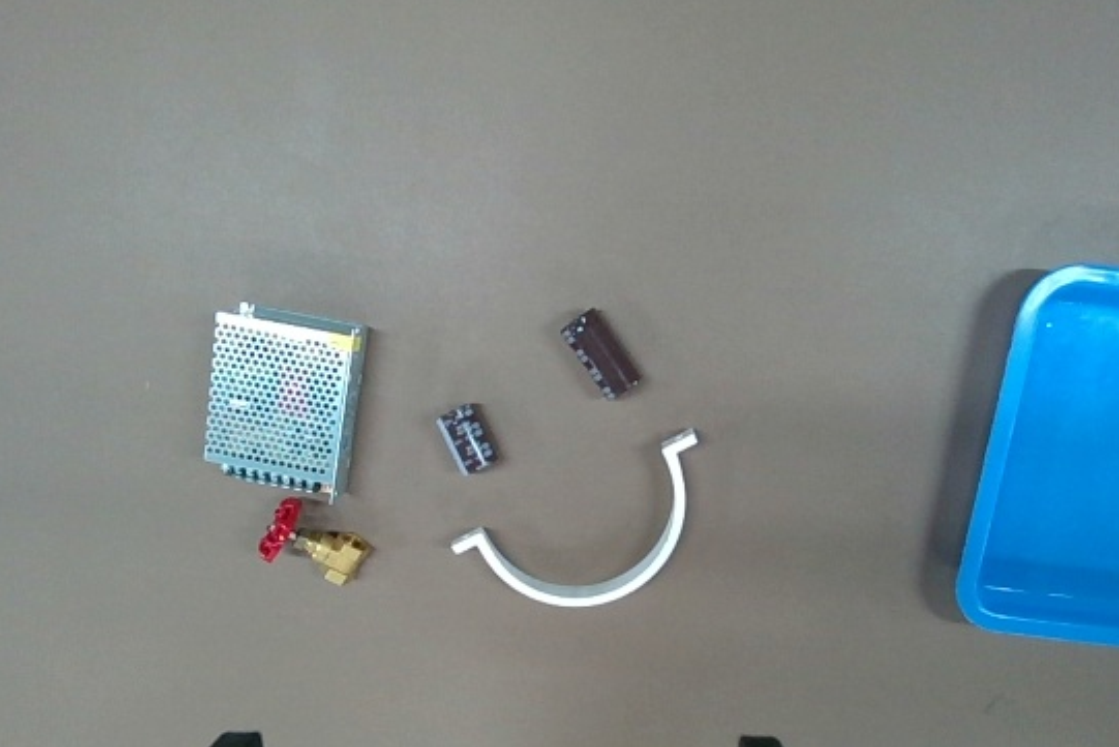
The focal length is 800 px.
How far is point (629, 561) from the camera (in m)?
0.623
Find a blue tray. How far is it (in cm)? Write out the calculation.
Pixel: (1084, 551)
Endpoints: (1079, 640), (1115, 269)
Span in pixels = sqrt((1115 - 1079)**2 + (640 - 269)**2) = 373 px
Physical span ~ 26.4 cm
Depth = focal length * physical span / span in pixels = 800 * 26.4 / 373 = 56.6 cm
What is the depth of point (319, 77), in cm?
55.8
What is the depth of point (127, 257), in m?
0.592
